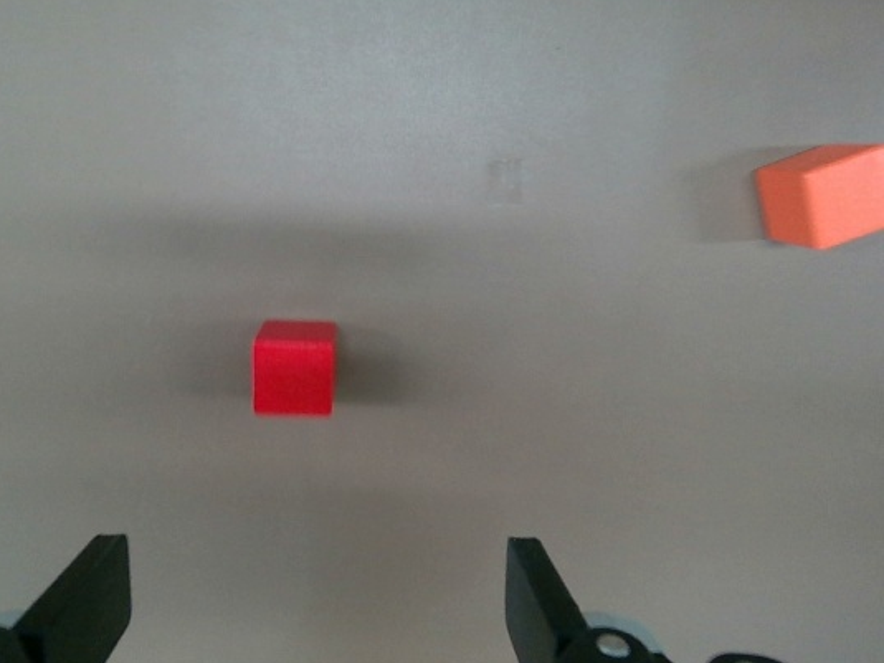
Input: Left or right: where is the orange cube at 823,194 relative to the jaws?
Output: Right.
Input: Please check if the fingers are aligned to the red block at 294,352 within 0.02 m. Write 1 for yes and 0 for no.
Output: 0
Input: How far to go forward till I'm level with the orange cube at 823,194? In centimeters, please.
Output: 22.0 cm.
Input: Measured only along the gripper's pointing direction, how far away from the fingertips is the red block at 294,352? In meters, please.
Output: 0.229 m.
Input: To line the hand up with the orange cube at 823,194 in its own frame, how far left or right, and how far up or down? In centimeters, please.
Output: Right 28.2 cm / up 11.1 cm.
